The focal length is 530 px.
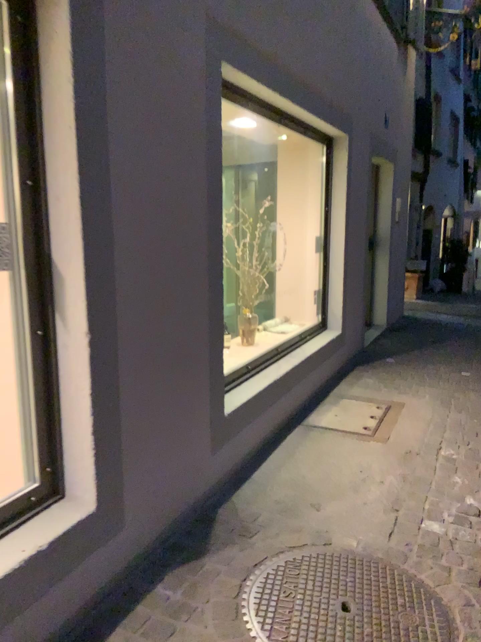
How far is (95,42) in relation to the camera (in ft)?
5.47

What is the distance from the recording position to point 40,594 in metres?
1.61

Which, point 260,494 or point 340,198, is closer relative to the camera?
point 260,494

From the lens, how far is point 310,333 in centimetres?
457

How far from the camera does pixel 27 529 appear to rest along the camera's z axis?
5.49 feet

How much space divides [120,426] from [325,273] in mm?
3199

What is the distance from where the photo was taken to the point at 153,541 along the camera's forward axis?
2160 millimetres

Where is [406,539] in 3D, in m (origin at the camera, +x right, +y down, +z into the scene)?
(0.71, 0.97, 2.29)

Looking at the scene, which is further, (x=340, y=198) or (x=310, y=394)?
(x=340, y=198)

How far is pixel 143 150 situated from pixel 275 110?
68.0 inches

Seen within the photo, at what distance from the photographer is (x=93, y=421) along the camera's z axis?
182cm

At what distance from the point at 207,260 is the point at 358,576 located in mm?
1447

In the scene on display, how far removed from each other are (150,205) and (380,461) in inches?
78.2

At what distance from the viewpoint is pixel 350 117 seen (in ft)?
15.7

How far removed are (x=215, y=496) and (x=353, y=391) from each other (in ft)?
6.55

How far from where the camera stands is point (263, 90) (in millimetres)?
2988

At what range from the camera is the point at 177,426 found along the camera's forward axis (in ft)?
7.56

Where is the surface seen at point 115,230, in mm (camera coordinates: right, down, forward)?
(-428, -287, 1843)

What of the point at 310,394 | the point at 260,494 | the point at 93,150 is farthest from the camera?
the point at 310,394

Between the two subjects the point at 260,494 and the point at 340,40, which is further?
the point at 340,40

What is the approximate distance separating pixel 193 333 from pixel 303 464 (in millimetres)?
1131

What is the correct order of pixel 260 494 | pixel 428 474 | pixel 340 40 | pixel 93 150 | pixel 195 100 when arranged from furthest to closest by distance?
1. pixel 340 40
2. pixel 428 474
3. pixel 260 494
4. pixel 195 100
5. pixel 93 150

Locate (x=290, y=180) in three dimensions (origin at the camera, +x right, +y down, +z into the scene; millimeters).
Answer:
(451, -1175, 4715)
